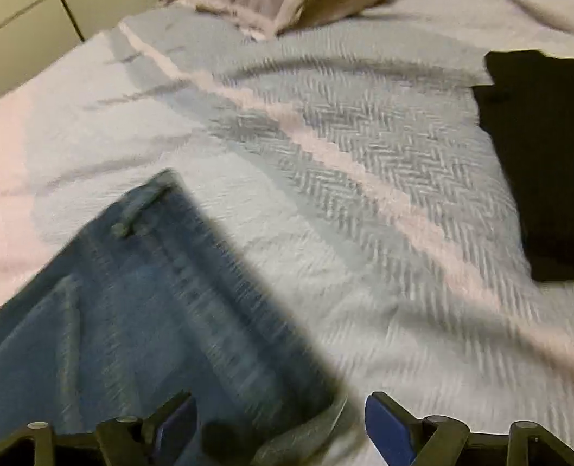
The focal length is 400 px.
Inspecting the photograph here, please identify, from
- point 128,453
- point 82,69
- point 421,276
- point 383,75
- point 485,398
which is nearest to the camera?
point 128,453

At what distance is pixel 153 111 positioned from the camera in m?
0.461

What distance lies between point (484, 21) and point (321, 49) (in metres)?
0.220

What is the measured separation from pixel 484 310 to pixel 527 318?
0.084ft

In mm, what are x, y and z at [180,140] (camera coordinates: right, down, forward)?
(-108, -99, 396)

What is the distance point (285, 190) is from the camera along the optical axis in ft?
1.010

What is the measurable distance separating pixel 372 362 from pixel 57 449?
164 mm

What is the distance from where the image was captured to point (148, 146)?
41.0 cm

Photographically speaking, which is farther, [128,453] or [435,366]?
[435,366]

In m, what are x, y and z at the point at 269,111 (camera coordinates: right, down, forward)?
(-0.016, -0.123, 0.386)

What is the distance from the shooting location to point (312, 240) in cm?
26.9

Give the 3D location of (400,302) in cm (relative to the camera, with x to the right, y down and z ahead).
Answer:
(6.5, 3.8, 22.0)

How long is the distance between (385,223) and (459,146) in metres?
0.101

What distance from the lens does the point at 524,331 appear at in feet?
0.586

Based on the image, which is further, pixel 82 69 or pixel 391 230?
pixel 82 69

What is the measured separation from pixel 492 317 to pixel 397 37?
1.220 feet

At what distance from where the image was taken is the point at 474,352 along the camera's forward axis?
184 millimetres

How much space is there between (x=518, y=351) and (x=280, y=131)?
27.1 cm

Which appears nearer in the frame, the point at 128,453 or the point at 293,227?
the point at 128,453

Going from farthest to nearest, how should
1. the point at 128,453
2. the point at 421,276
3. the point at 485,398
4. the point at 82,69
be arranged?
the point at 82,69, the point at 421,276, the point at 485,398, the point at 128,453

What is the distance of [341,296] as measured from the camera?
23.4cm

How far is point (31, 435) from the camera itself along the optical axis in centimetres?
6.7

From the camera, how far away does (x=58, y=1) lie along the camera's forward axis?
1.309 meters
